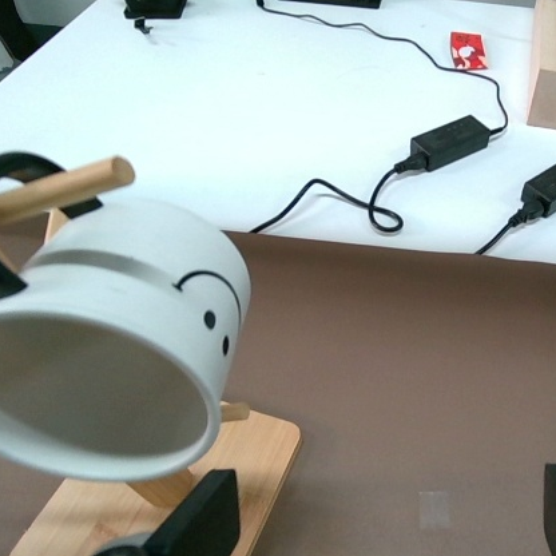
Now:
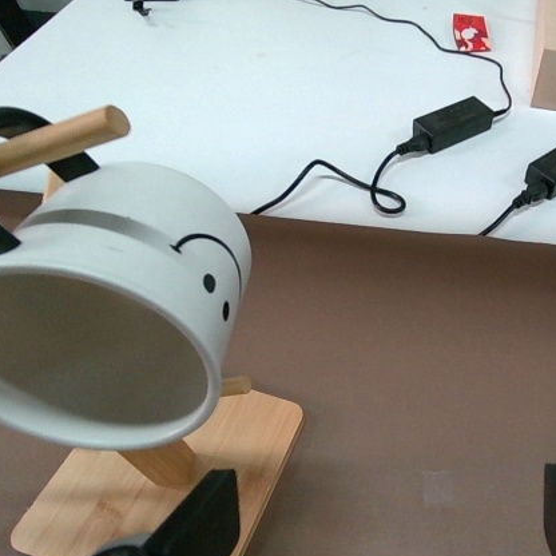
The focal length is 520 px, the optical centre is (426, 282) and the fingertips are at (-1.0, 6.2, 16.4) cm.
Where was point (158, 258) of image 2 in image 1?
[160, 298]
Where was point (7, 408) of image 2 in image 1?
[8, 440]
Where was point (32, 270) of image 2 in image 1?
[38, 314]
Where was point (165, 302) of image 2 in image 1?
[165, 342]
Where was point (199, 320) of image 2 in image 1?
[199, 357]
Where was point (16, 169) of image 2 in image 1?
[24, 214]
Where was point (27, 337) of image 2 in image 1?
[29, 369]
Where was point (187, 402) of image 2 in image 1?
[187, 435]
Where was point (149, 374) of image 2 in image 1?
[149, 406]
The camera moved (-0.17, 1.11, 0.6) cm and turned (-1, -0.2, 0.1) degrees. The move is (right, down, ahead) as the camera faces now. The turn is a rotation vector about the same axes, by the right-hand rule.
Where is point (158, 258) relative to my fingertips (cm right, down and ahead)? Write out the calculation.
Match in image 1: (160, 298)
Lens distortion: small
Without the rotation = (160, 298) rotated by (1, 0.2, -0.1) degrees = (162, 289)
Disparity in y = 289 - 258 = 31 px
Pixels from centre = 289 - 282 = 7 px
Depth = (focal length * move down - pixels from centre * move ahead) / disparity = (520 * 1.11 - 7 * 0.6) / 31 = (577.2 - 4.2) / 31 = 573 / 31 = 18.5 cm
Right of the camera = (x - centre x) * depth / focal length = (158 - 426) * 18.5 / 520 = -9.5 cm
Down from the camera = (y - centre y) * depth / focal length = (258 - 282) * 18.5 / 520 = -0.9 cm
Offset = (right, down, depth) - fingertips = (-9.5, -0.9, 18.5) - (-1.0, 6.2, 16.4) = (-8.5, -7.1, 2.1) cm
Between the fingers? no
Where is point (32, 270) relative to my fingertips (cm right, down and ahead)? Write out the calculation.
Match in image 1: (38, 314)
Lens distortion: small
Without the rotation = (38, 314) rotated by (1, 0.2, -0.1) degrees = (41, 306)
Disparity in y = 306 - 270 = 36 px
Pixels from centre = 306 - 282 = 24 px
Depth = (focal length * move down - pixels from centre * move ahead) / disparity = (520 * 1.11 - 24 * 0.6) / 36 = (577.2 - 14.4) / 36 = 562.8 / 36 = 15.6 cm
Right of the camera ~ -12.0 cm
Down from the camera ~ -0.4 cm
Offset = (right, down, depth) - fingertips = (-12.0, -0.4, 15.6) - (-1.0, 6.2, 16.4) = (-11.0, -6.6, -0.8) cm
Between the fingers? no
